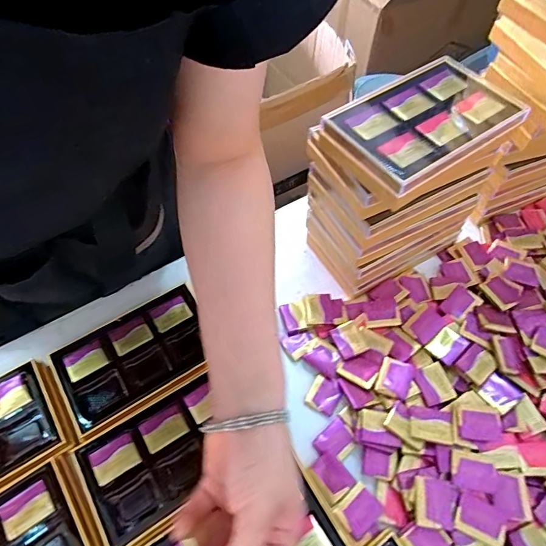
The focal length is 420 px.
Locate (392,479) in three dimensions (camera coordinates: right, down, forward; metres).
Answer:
(0.114, 0.196, 0.398)

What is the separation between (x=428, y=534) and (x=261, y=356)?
0.791 feet

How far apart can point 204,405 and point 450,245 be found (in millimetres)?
374

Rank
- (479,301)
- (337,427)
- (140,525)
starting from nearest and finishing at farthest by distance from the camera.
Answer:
(140,525) → (337,427) → (479,301)

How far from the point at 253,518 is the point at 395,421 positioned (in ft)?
0.663

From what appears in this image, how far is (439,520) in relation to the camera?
0.374m

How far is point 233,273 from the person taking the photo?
1.022ft

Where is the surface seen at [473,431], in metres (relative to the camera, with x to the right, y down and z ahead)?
(0.194, 0.153, 0.403)

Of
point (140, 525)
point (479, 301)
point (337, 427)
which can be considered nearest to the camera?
point (140, 525)

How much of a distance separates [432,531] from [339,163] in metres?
0.345

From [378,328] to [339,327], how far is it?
0.148 ft

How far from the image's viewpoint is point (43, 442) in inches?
15.74

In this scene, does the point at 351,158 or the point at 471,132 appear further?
the point at 471,132

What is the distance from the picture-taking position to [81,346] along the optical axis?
44.4 centimetres

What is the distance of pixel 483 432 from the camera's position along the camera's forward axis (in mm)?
404

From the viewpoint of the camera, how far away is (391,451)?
0.410 m

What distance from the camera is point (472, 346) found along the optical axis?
1.482 ft

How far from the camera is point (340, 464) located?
41.0cm

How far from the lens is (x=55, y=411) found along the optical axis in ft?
1.352

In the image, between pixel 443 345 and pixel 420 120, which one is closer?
pixel 420 120

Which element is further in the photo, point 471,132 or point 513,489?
point 471,132

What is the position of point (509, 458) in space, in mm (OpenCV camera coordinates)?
(227, 178, 402)

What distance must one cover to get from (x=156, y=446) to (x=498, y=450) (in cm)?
32.6
